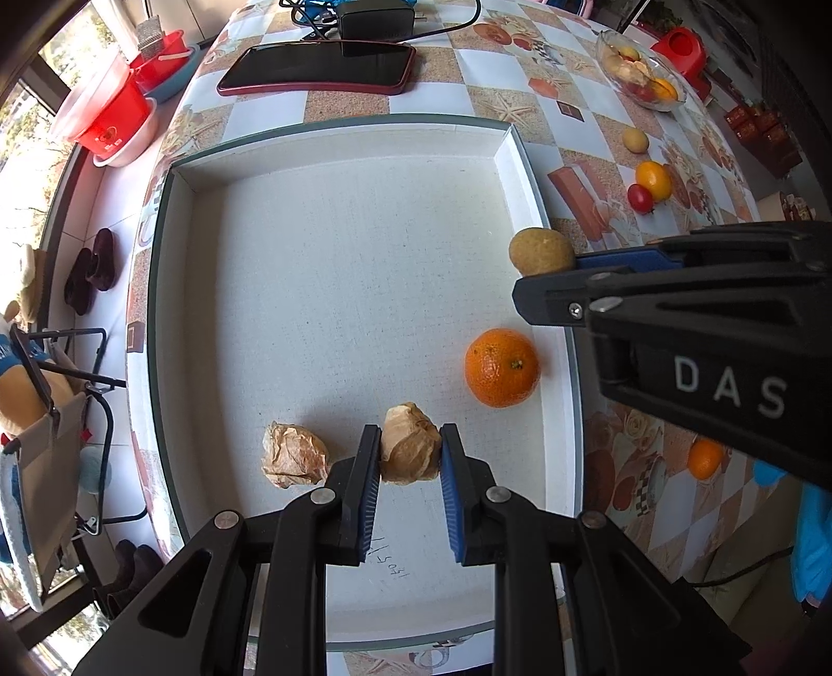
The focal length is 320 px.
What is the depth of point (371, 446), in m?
0.099
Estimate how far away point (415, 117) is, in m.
0.138
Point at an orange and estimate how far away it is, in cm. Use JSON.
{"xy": [502, 366], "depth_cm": 13.4}
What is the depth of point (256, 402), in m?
0.149
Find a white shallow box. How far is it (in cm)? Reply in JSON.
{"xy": [333, 290], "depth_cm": 15.7}
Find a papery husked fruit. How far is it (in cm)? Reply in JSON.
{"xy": [410, 444], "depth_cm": 10.0}
